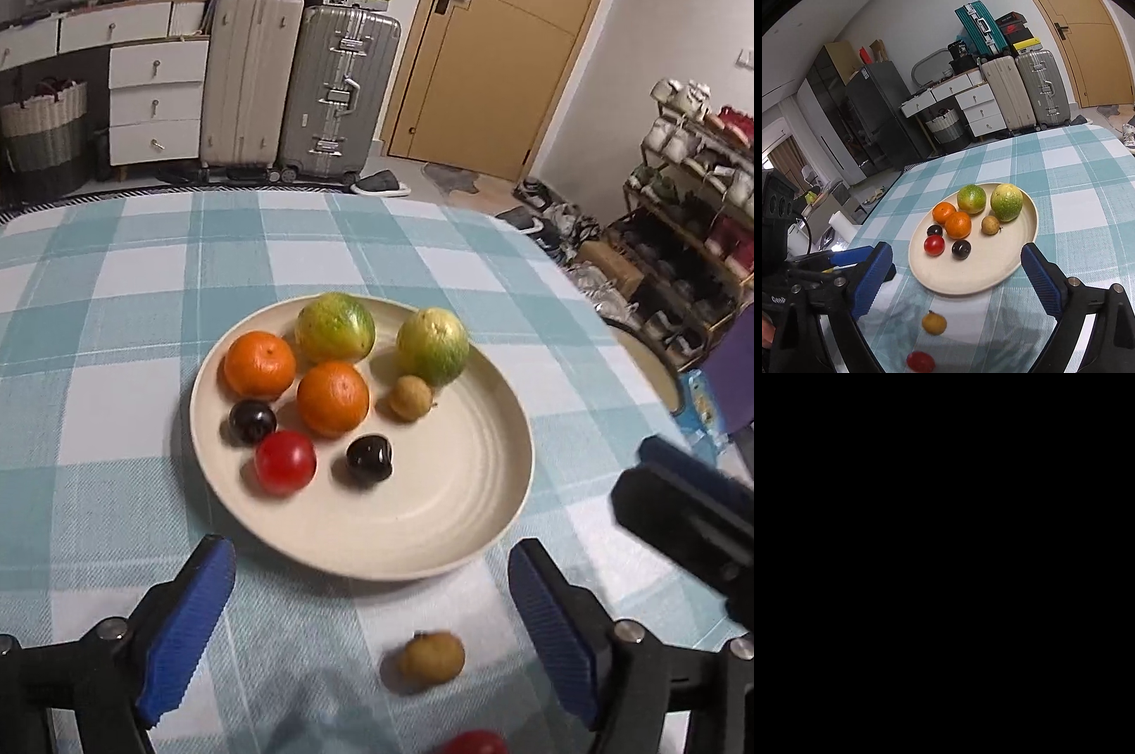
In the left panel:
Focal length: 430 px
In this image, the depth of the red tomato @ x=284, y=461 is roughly 22.6 centimeters.
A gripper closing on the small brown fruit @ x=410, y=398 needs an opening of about 2.8 centimeters.
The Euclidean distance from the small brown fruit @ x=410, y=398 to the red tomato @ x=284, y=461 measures 9.9 centimeters.
